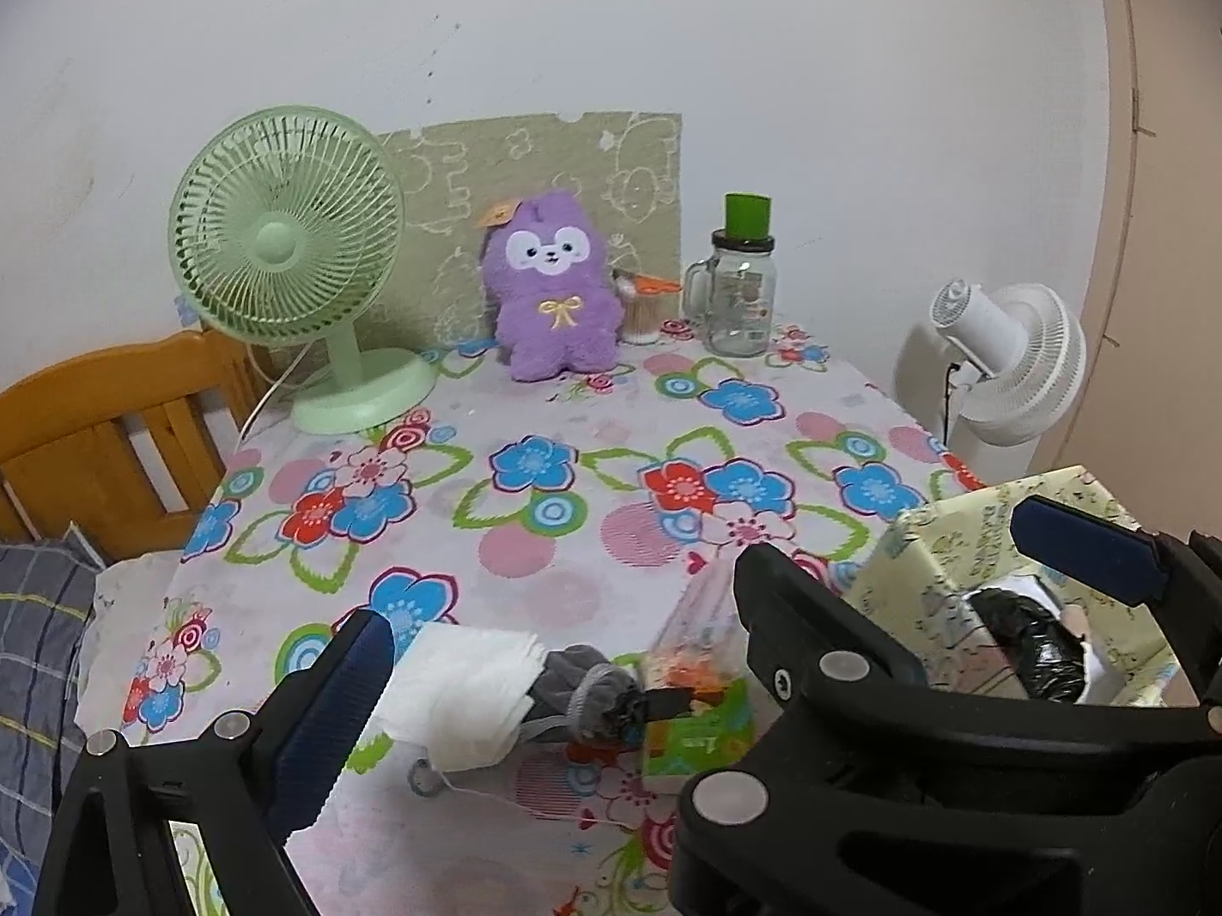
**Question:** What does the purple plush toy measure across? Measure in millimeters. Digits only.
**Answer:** 120

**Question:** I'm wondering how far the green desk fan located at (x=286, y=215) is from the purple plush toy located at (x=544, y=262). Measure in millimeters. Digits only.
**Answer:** 274

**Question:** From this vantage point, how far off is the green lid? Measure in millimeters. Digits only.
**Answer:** 501

